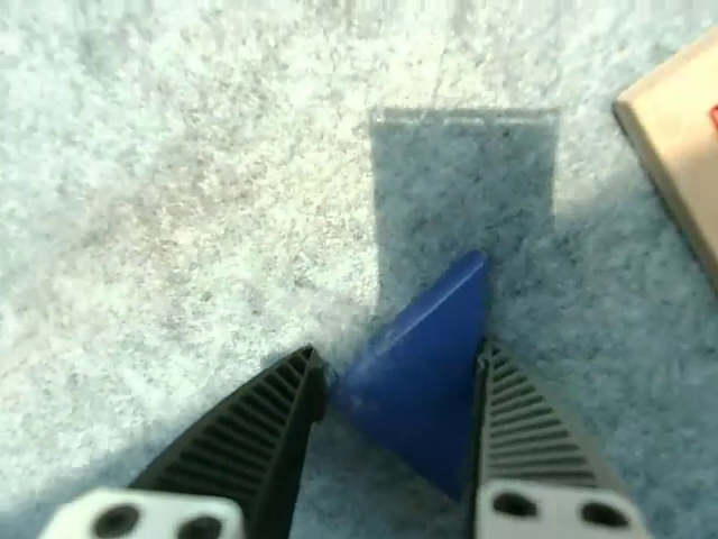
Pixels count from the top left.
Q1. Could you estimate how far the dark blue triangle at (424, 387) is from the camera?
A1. approximately 12.0 cm

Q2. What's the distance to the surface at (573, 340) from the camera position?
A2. approximately 11.5 cm

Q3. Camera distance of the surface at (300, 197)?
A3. approximately 11.0 cm

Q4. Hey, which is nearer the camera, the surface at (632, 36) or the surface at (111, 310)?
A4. the surface at (632, 36)

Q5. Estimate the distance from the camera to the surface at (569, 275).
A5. approximately 11.0 cm

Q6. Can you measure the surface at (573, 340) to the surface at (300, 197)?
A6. approximately 6.9 cm

